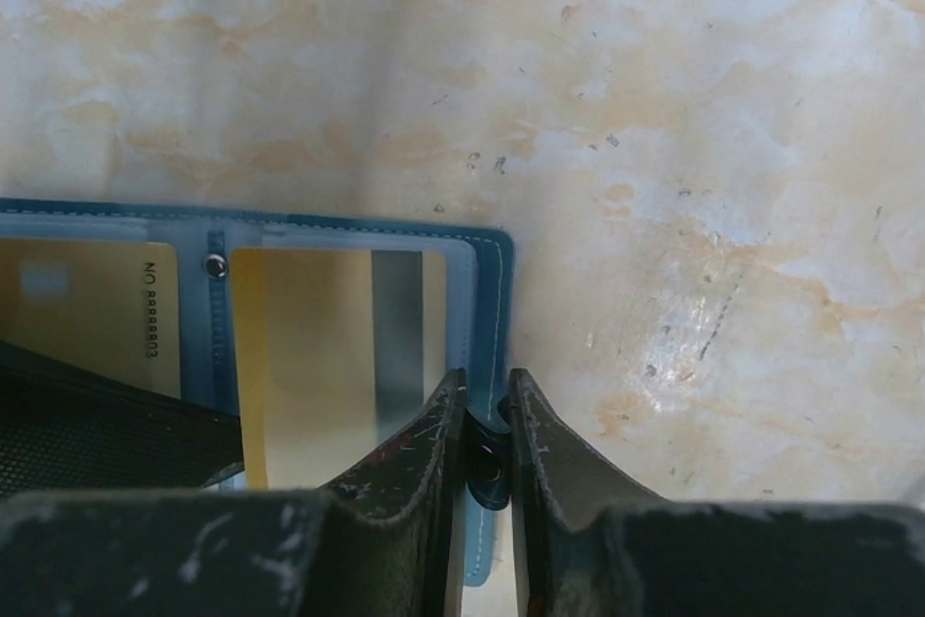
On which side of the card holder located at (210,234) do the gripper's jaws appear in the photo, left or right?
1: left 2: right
2
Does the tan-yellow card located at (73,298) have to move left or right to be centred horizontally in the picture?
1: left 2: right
2
